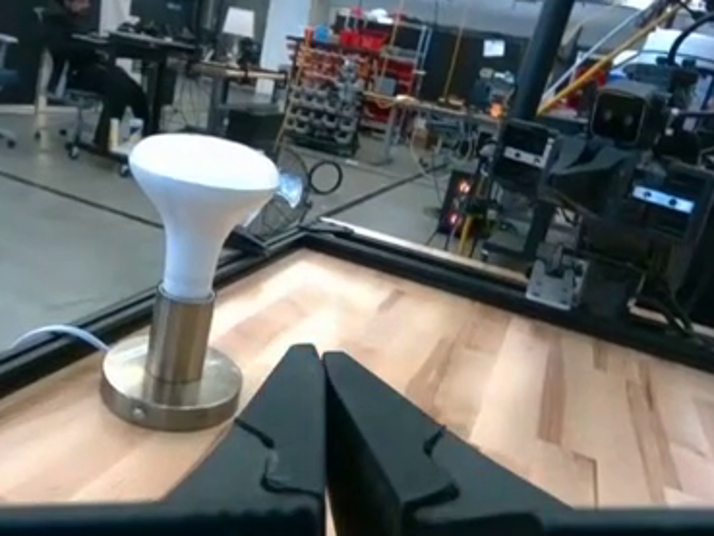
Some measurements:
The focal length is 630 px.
Between the spot at pixel 403,368 and the spot at pixel 8,167, which is at greater depth?
=> spot at pixel 8,167
Between the spot at pixel 101,331 and the spot at pixel 29,167, which is at greater depth?
=> spot at pixel 29,167
Between the spot at pixel 28,434 and the spot at pixel 219,300, which is at greater depth?
=> spot at pixel 219,300
Along the viewing direction, how far away is the spot at pixel 12,401 in cm?
=> 31.0
Let me check the distance from the spot at pixel 8,167 to the spot at pixel 219,300. I need it in cm.
=> 282.6
